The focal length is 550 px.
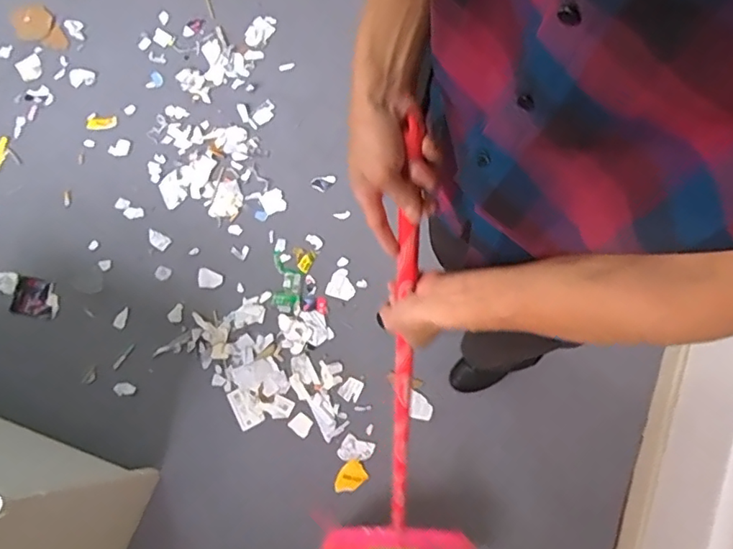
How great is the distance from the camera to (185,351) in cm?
140.5

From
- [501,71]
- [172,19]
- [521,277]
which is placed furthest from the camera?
[172,19]

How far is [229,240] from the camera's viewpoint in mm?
1477

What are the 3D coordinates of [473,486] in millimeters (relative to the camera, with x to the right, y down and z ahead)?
(236, 467, 1214)

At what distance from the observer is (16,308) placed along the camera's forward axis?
145.0 cm

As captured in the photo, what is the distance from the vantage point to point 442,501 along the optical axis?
1202 mm

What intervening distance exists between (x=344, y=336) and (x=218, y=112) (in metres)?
0.745

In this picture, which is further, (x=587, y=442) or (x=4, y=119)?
(x=4, y=119)

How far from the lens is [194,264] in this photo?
1.459 meters

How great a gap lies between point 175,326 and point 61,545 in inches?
20.86

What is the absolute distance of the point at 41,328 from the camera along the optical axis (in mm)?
1417

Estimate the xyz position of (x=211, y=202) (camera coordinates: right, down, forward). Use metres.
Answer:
(-0.424, -0.197, 1.507)

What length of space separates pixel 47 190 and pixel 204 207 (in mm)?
446

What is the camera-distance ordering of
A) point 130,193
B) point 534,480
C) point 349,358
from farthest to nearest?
point 130,193 → point 349,358 → point 534,480

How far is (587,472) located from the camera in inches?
49.35

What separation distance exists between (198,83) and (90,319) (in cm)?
73.0

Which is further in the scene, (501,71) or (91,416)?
(91,416)

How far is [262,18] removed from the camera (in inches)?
65.03

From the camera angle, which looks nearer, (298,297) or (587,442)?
(587,442)

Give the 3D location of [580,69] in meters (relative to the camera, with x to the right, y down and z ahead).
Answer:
(0.112, -0.107, 0.288)

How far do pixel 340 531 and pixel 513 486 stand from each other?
397 mm

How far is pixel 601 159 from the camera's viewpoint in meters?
0.336

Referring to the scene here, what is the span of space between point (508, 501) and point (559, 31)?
3.781 feet
